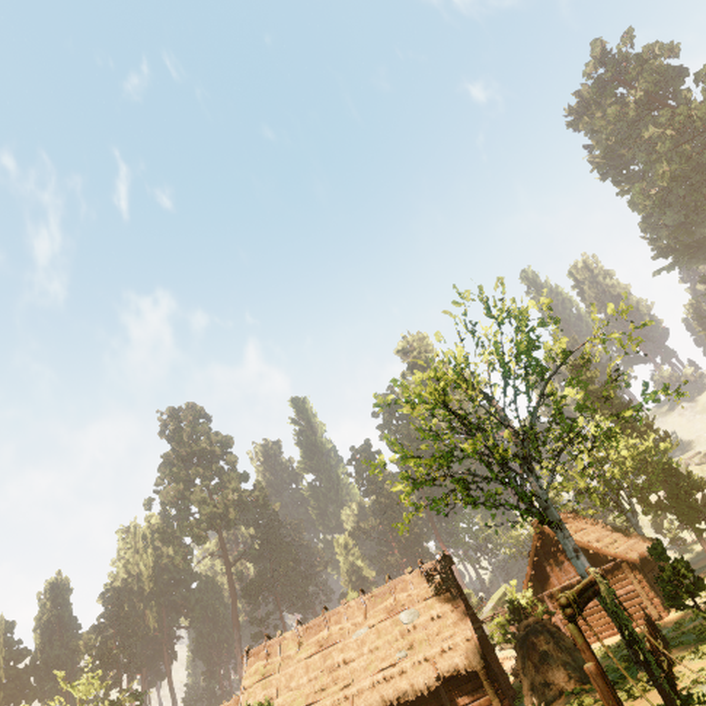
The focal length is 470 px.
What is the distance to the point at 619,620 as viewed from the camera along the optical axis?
11.5 meters

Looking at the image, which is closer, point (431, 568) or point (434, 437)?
point (434, 437)

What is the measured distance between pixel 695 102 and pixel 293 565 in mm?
87003

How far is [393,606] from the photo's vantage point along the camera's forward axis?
23.4m

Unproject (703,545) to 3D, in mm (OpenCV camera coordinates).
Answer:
(33751, 18643, 41979)

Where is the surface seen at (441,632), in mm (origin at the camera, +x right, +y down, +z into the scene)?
(4176, 13142, 20752)

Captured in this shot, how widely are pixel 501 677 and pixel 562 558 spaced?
10.2 metres

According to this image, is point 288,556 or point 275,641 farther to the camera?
point 288,556

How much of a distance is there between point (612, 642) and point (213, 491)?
65090mm

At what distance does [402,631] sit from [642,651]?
43.1 feet

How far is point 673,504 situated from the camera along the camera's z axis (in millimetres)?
37762

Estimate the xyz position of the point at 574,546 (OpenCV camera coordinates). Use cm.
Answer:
(910, 802, 1818)

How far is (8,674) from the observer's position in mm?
63343

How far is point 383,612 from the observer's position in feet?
77.0

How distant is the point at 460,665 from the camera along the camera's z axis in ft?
62.1

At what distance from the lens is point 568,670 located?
18364 mm

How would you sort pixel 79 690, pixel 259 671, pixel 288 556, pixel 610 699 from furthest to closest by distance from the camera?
pixel 288 556 → pixel 79 690 → pixel 259 671 → pixel 610 699

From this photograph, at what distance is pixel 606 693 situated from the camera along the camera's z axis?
8.38 metres

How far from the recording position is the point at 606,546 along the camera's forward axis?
29316 mm

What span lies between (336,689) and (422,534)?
59.7 meters

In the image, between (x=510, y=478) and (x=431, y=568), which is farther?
(x=431, y=568)

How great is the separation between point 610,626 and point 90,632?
227 ft

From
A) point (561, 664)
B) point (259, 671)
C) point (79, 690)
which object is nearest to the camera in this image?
point (561, 664)
